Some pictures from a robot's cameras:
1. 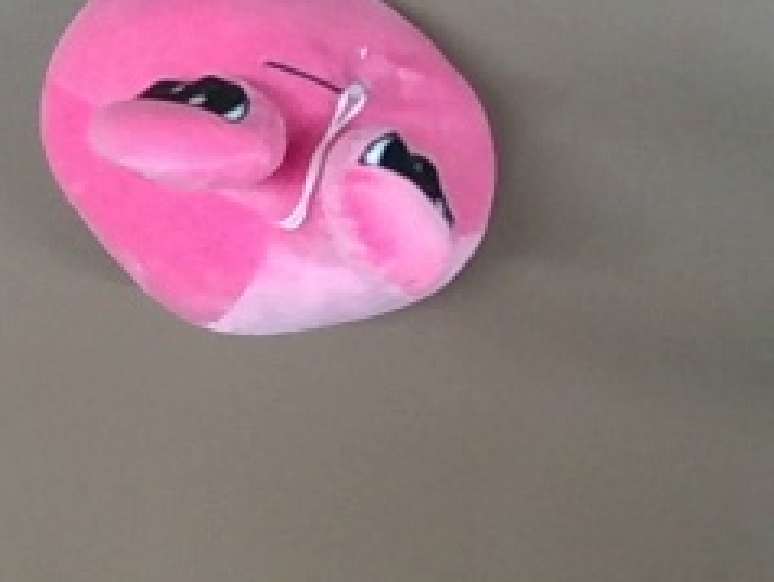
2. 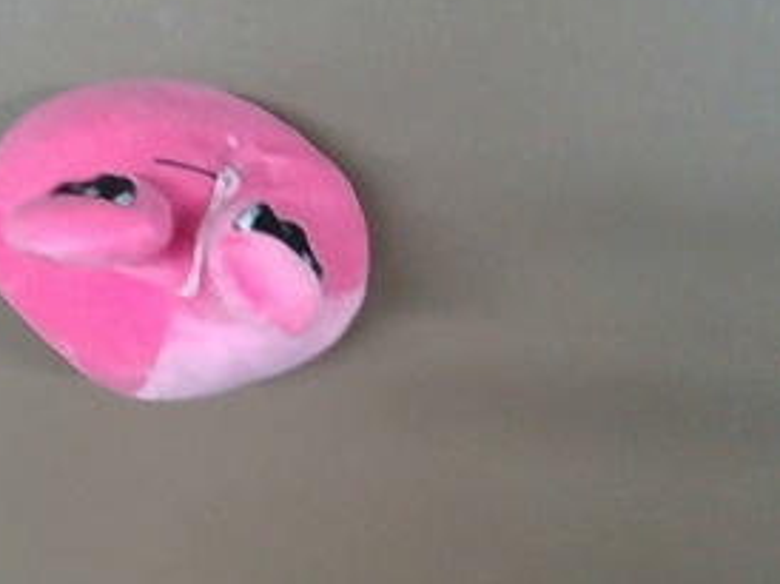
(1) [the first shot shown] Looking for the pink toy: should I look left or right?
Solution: left
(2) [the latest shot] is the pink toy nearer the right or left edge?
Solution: left
